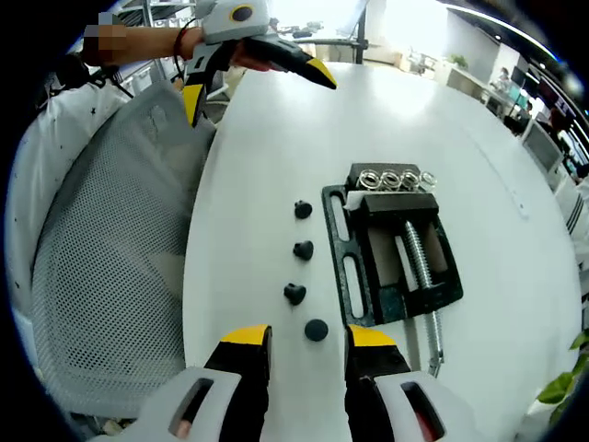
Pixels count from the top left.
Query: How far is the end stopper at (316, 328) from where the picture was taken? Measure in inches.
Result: 5.6 inches, roughly.
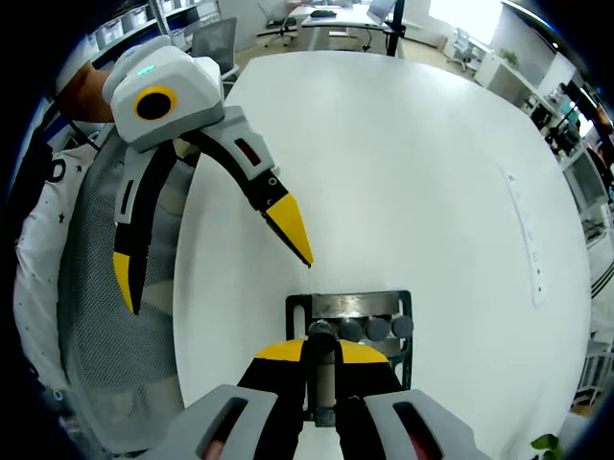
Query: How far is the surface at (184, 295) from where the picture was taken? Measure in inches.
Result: 8.6 inches, roughly.
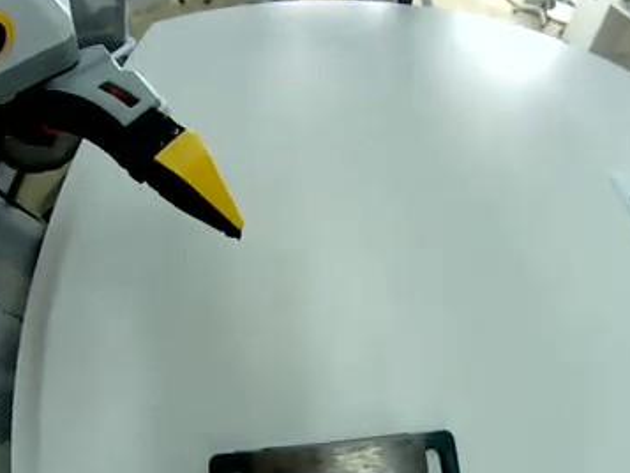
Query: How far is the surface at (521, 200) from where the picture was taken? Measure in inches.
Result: 11.6 inches, roughly.
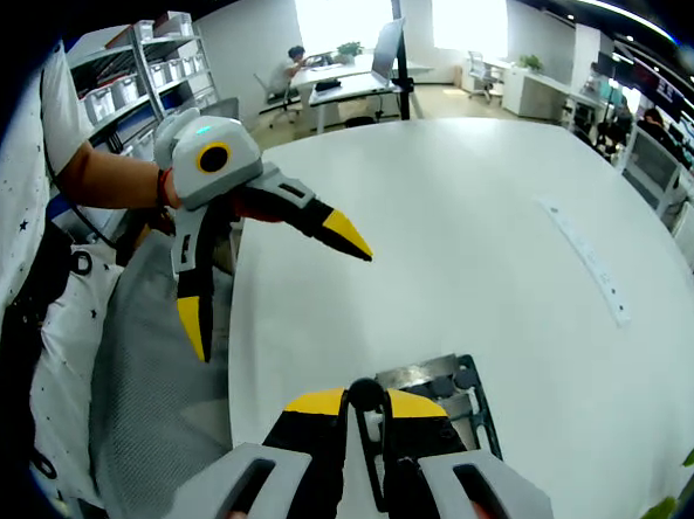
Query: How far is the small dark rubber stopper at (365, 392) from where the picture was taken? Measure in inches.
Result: 4.4 inches, roughly.
